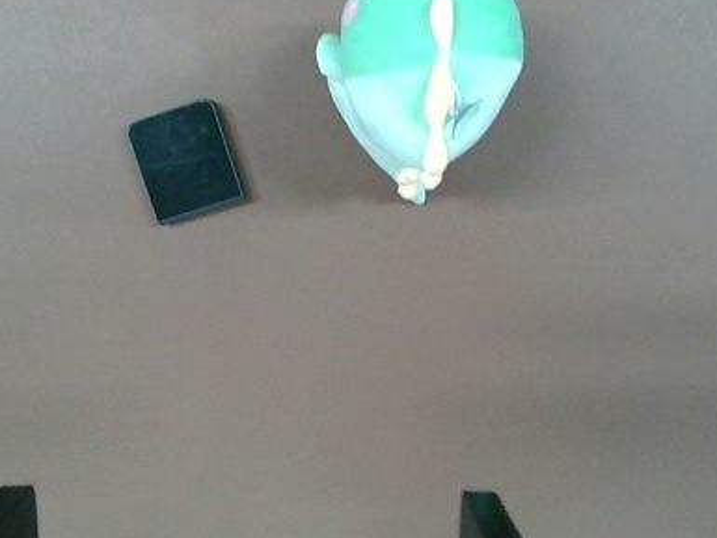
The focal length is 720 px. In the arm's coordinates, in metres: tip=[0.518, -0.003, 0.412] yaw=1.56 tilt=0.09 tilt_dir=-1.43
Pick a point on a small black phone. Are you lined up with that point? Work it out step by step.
Small black phone: at (185, 161)
Where the gripper would land: (329, 253)
Offset right in the picture: about -0.112 m
Offset up in the picture: about 0.075 m
Picture right, in the arm's axes = (cos(yaw), sin(yaw)) = (cos(1.56), sin(1.56)) = (0.011, 1.000)
Picture up, in the arm's axes = (-sin(yaw), cos(yaw)) = (-1.000, 0.011)
Move = offset right * picture right + offset up * picture up = -0.112 * (0.011, 1.000) + 0.075 * (-1.000, 0.011) = (-0.076, -0.111) m
Goal = tip + move = (0.518, -0.003) + (-0.076, -0.111) = (0.442, -0.114) m
Distance to move = sqrt((-0.076)^2 + (-0.111)^2) = 0.135 m
Lined up (within 0.02 m)? 0.135 >= 0.02, so no
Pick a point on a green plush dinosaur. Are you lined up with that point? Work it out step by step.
Green plush dinosaur: at (425, 58)
Where the gripper would land: (329, 253)
Offset right in the picture: about 0.059 m
Offset up in the picture: about 0.129 m
Picture right, in the arm's axes = (cos(yaw), sin(yaw)) = (cos(1.56), sin(1.56)) = (0.011, 1.000)
Picture up, in the arm's axes = (-sin(yaw), cos(yaw)) = (-1.000, 0.011)
Move = offset right * picture right + offset up * picture up = 0.059 * (0.011, 1.000) + 0.129 * (-1.000, 0.011) = (-0.128, 0.060) m
Goal = tip + move = (0.518, -0.003) + (-0.128, 0.060) = (0.390, 0.057) m
Distance to move = sqrt((-0.128)^2 + 0.060^2) = 0.141 m
Lined up (within 0.02 m)? 0.141 >= 0.02, so no
